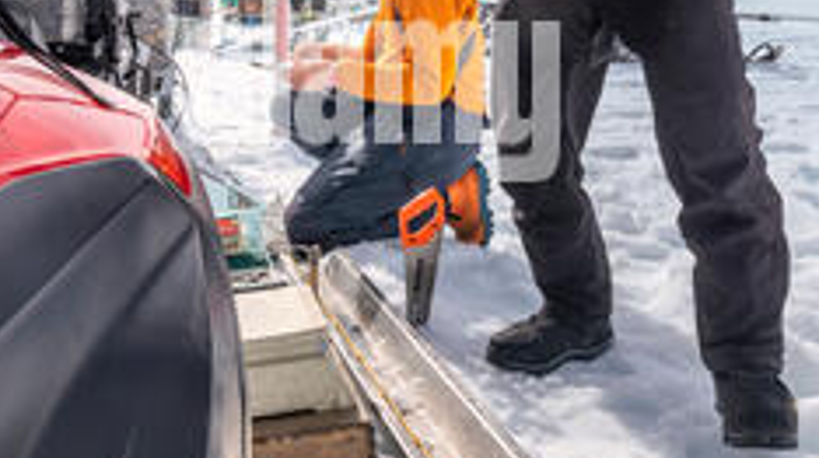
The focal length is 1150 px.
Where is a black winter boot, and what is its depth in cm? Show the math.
Pixel: (547, 344)
Endpoints: (488, 351), (610, 337)
Span in pixels = √((610 − 488)² + (351 − 337)²) = 123 px
Actual span ≈ 27.0 cm
Distance from the camera = focal length × actual span ÷ span in pixels = 1150 × 27.0 ÷ 123 = 252.4 cm
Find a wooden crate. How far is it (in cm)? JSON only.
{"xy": [320, 449], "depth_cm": 191.2}
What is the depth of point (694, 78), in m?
2.166
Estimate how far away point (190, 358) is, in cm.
95.8
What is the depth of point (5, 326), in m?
0.897
